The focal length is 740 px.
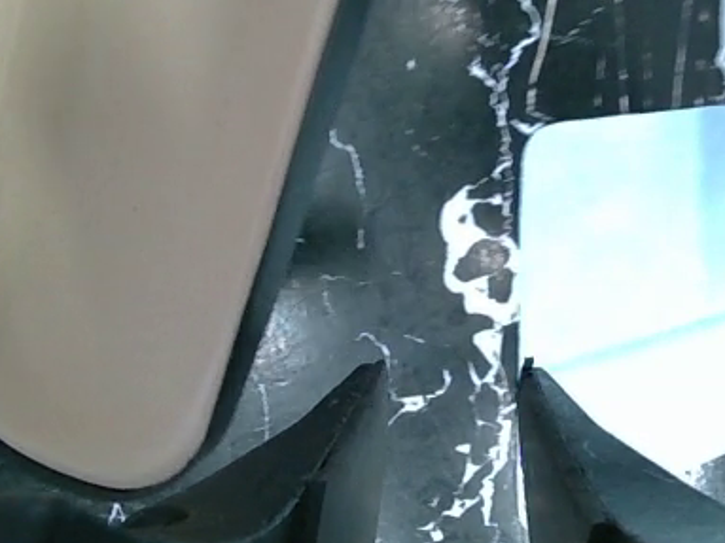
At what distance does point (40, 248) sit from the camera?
0.494 feet

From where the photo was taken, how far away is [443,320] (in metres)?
0.20

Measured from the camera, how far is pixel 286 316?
0.588 ft

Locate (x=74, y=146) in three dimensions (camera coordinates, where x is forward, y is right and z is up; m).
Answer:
(0.149, -0.054, 0.024)

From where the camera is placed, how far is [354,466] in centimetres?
12.1

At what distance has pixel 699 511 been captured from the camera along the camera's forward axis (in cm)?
7.3

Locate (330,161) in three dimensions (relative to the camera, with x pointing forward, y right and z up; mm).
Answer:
(172, -7, 25)

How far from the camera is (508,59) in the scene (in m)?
0.18

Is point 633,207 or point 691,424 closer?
point 633,207

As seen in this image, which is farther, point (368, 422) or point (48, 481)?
point (48, 481)

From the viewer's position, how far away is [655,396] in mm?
243

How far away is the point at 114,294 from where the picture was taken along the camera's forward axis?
0.15 metres

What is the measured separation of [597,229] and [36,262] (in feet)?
0.47

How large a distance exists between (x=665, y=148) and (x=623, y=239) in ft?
0.10

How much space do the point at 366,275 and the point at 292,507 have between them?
10.8cm

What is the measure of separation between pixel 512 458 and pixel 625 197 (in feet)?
0.29

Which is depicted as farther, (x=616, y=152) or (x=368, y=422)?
(x=616, y=152)

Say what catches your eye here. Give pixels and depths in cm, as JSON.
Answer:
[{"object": "case", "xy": [99, 110], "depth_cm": 14.7}]
